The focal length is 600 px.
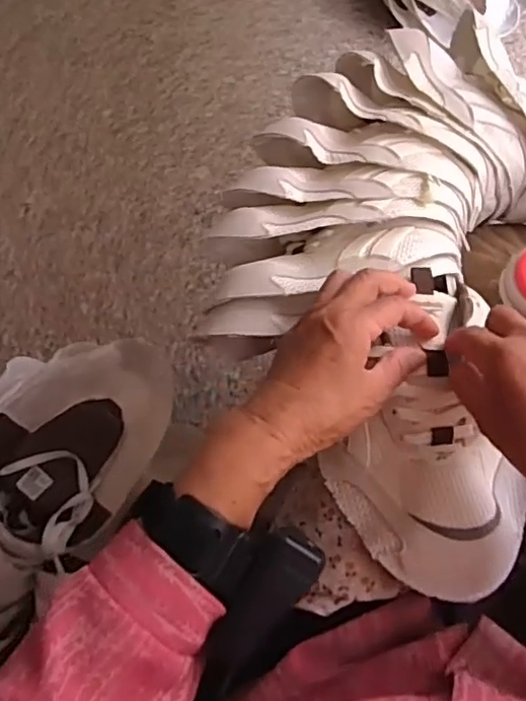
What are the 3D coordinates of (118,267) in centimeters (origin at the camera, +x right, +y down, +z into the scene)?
(-21.8, -13.2, 93.0)

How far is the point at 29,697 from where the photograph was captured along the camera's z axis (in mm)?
303

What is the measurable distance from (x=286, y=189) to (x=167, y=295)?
0.48 meters

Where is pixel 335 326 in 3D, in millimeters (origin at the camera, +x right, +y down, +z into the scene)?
(45, -16, 361)

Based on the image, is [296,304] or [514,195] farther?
[514,195]

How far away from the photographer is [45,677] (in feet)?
1.00

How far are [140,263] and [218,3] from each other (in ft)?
1.70

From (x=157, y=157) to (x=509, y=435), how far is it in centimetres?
78.6

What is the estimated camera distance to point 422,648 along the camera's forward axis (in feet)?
1.23

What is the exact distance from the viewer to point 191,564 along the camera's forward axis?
1.089 ft

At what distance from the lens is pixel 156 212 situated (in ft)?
3.11

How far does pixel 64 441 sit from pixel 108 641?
0.40 meters

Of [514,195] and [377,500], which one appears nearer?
[377,500]

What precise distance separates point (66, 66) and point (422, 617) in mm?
1001

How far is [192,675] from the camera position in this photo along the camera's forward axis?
1.151 ft

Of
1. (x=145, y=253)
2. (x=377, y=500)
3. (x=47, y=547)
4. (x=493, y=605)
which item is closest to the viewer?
(x=377, y=500)

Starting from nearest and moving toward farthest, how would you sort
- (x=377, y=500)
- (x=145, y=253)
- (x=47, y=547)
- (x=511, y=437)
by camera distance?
(x=511, y=437) → (x=377, y=500) → (x=47, y=547) → (x=145, y=253)

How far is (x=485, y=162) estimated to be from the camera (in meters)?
0.50

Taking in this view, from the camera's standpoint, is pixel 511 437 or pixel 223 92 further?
pixel 223 92

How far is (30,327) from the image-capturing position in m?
0.92

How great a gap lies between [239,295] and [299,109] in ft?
0.78

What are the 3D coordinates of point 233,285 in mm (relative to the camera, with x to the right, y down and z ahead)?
(-20, -49, 431)

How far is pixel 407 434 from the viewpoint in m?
0.40
